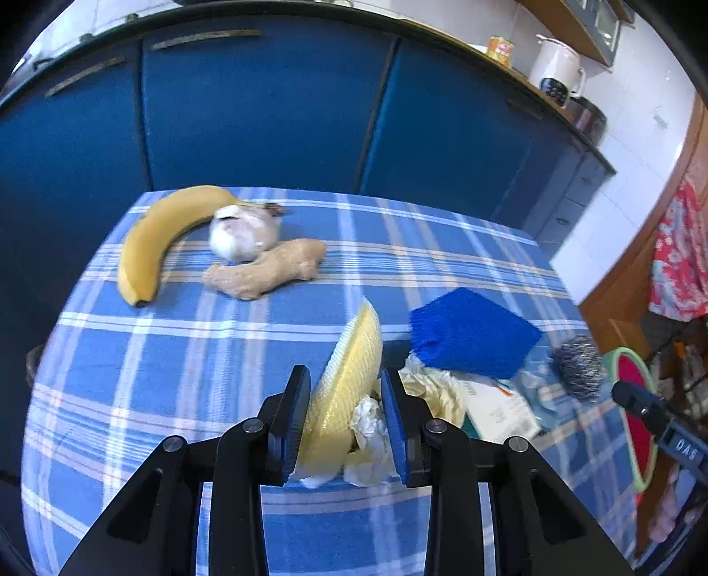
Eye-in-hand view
**Question:** What's the distance from my viewpoint to the banana near (164, 237)? (Unit: cm)
**Answer:** Seen from the camera, the banana near (164, 237) lies at a depth of 18.3 cm.

**Question:** How far back from the lens is the spot at pixel (167, 262)? (Unit: cm)
**Answer:** The depth of the spot at pixel (167, 262) is 18.9 cm.

**Question:** Which object, the spot at pixel (245, 398) or the spot at pixel (161, 164), has more distance to the camera?
**Answer:** As for the spot at pixel (245, 398) and the spot at pixel (161, 164), the farther away is the spot at pixel (161, 164).

**Question:** What's the as-the-crow-flies distance from the crumpled yellowish wrapper near (436, 390) to the banana near (164, 237)? (Unit: cm)
**Answer:** The distance separating the crumpled yellowish wrapper near (436, 390) and the banana near (164, 237) is roughly 22.5 cm.

**Question:** Camera distance of the crumpled yellowish wrapper near (436, 390)? (Unit: cm)
**Answer:** The range from the camera to the crumpled yellowish wrapper near (436, 390) is 12.8 cm.

**Question:** Give the depth of the blue cloth near (471, 332) relative to the camera. (Unit: cm)
**Answer:** The camera is separated from the blue cloth near (471, 332) by 13.4 cm.

**Question:** Find the depth of the spot at pixel (317, 215). (Unit: cm)
**Answer:** The distance from the camera to the spot at pixel (317, 215) is 25.6 cm.

